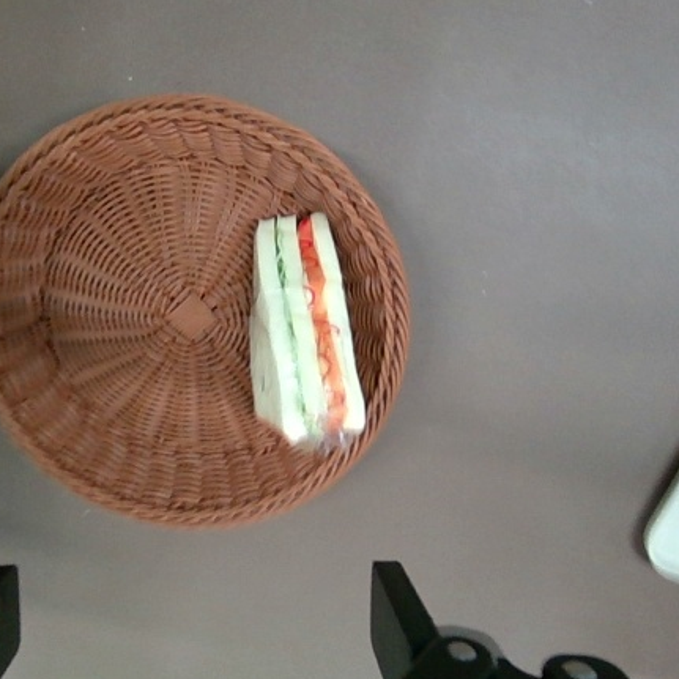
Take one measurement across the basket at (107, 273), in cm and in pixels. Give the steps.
True size ≈ 28.6 cm
Edges: (185, 96), (185, 525)
Apparent size = 525 - 96 = 429 px
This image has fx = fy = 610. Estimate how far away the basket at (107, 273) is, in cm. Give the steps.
Distance = focal length · true size / apparent size = 610 · 28.6 / 429 = 40.7 cm
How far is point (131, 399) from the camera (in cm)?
45.3
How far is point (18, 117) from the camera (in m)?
0.41
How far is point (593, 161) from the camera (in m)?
0.41
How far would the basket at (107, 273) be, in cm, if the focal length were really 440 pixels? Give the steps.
Distance = focal length · true size / apparent size = 440 · 28.6 / 429 = 29.3 cm
